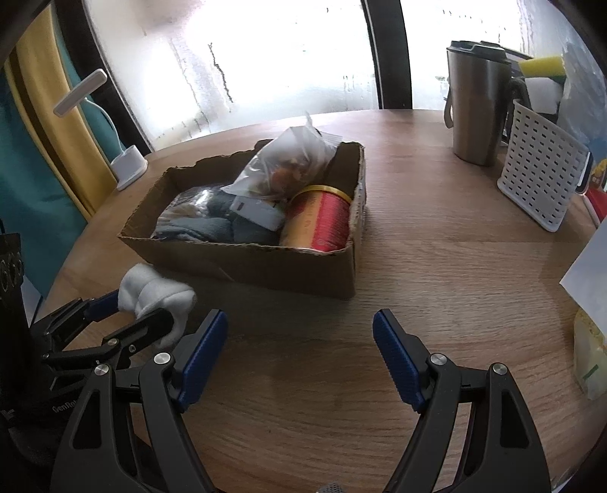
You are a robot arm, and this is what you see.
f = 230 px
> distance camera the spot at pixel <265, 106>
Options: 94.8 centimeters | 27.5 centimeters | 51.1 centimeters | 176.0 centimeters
51.1 centimeters
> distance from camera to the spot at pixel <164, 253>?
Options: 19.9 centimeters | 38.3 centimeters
19.9 centimeters
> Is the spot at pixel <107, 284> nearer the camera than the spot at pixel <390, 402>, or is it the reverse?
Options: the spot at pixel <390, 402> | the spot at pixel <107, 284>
the spot at pixel <390, 402>
